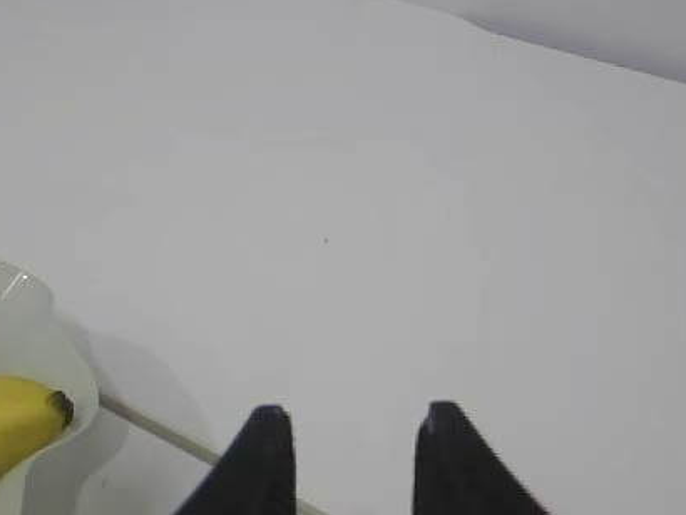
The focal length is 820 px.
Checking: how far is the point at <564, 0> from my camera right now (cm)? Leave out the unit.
75.9
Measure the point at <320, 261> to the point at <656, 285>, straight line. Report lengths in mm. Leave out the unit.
191
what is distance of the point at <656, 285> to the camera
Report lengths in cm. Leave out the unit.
46.3
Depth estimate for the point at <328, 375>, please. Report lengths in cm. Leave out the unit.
38.5
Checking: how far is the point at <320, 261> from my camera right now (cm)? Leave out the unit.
46.1
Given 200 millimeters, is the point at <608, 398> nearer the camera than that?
no
